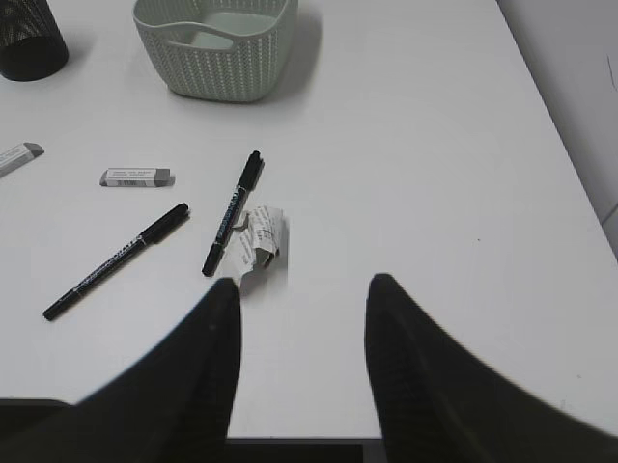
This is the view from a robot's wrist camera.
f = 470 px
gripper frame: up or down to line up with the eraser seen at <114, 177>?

Down

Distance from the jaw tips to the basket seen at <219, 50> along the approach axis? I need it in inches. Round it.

~15 inches

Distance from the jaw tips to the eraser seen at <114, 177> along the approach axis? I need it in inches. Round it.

~12 inches

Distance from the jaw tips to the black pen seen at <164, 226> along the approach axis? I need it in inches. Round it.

~11 inches

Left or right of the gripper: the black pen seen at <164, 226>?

Left

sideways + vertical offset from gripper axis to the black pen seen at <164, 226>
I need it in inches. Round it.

Left by 5 inches / down by 4 inches

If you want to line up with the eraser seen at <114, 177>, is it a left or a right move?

Left

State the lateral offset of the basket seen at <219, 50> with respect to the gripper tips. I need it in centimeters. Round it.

Left by 7 centimeters

